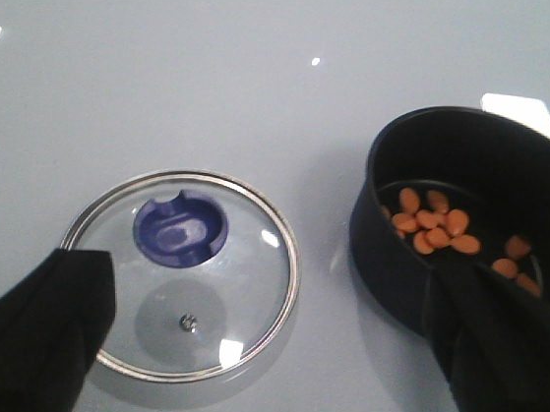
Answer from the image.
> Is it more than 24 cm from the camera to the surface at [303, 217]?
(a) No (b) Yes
b
